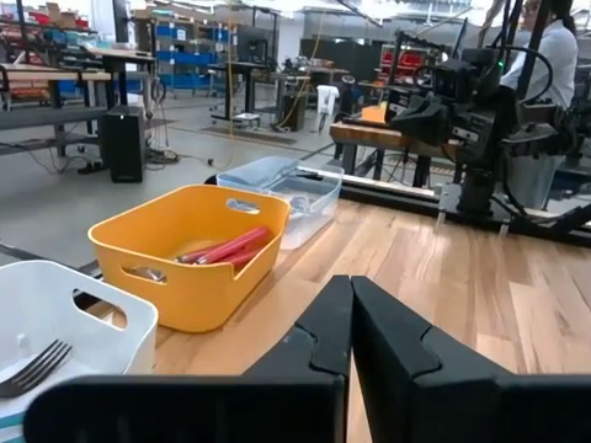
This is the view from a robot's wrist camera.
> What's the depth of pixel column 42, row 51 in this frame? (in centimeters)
362.3 cm
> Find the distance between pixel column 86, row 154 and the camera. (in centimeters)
387.9 cm
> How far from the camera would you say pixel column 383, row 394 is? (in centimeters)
7.3 cm
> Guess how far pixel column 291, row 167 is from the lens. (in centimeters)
77.9 cm
